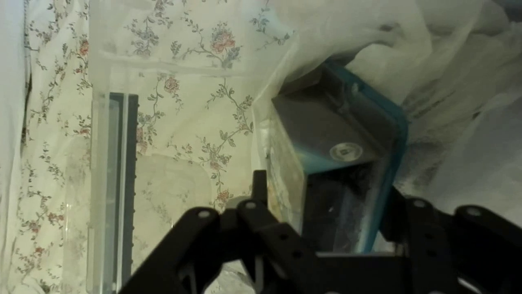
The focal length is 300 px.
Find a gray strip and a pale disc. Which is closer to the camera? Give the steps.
Gray strip: pixel (131, 163), depth ≈ 18.2 cm
Pale disc: pixel (346, 152), depth ≈ 13.8 cm
Depths: 13.8 < 18.2
Closer to the camera: pale disc
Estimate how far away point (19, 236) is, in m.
0.794
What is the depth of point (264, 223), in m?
0.110
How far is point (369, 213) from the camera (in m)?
0.144
